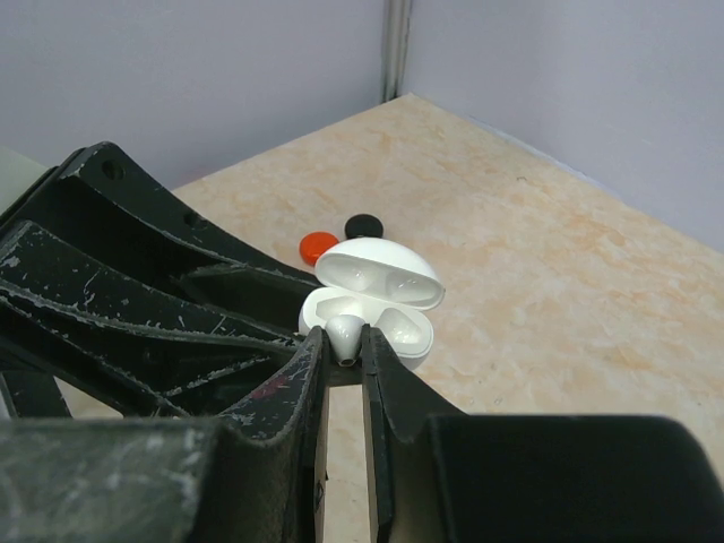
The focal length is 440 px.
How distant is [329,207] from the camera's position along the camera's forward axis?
60.9 centimetres

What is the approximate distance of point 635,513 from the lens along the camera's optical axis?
0.098ft

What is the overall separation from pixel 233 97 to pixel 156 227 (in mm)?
583

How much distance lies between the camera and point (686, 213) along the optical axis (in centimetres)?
58.3

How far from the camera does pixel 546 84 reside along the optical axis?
2.123 feet

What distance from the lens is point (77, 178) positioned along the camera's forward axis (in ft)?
0.473

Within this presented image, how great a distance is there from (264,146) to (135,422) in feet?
2.540

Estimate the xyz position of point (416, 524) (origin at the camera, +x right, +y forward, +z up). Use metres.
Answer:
(0.007, 0.053, -0.030)

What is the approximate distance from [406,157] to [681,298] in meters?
0.413

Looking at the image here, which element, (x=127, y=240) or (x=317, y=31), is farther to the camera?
(x=317, y=31)

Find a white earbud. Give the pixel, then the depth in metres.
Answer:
(347, 332), 0.142 metres

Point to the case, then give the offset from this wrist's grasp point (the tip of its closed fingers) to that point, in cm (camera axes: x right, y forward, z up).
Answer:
(397, 328), offset (1.6, 1.0, 0.1)

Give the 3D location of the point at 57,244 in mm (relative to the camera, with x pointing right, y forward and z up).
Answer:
(-93, 134, 9)

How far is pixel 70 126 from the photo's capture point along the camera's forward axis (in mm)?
544

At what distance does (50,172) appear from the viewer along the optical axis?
15.3 cm

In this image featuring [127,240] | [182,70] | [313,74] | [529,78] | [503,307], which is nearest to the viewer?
[127,240]

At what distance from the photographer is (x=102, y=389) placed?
0.166 meters

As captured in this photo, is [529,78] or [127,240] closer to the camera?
[127,240]

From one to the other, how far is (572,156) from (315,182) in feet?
1.289
